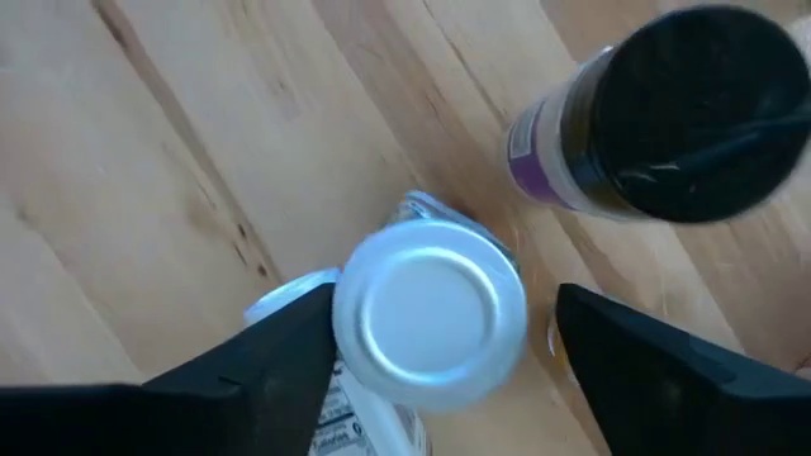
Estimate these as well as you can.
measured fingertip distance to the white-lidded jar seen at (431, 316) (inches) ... 0.8
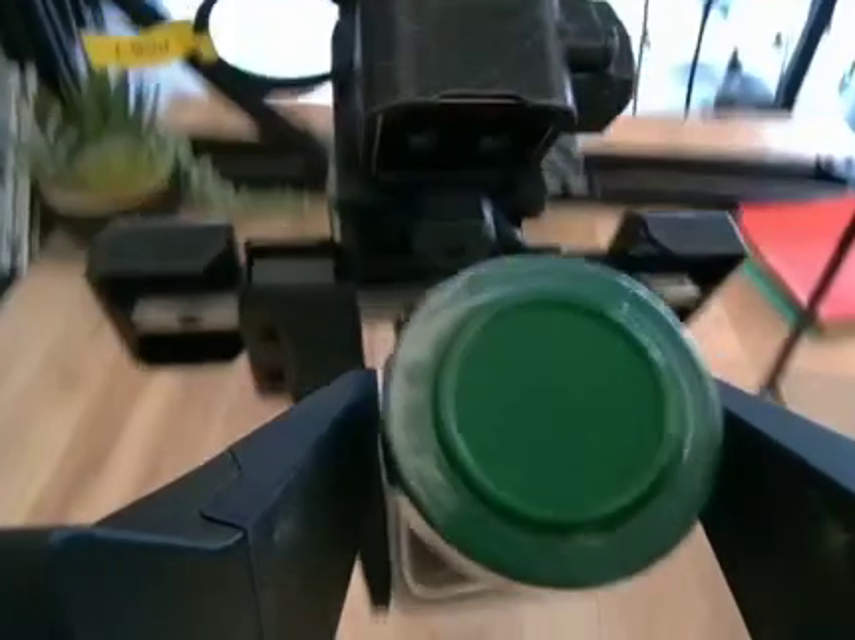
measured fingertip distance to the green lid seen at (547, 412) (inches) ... 1.2
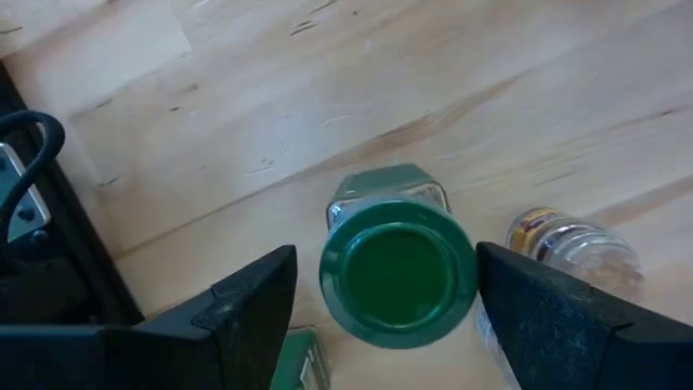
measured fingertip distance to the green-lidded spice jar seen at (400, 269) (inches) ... 0.6
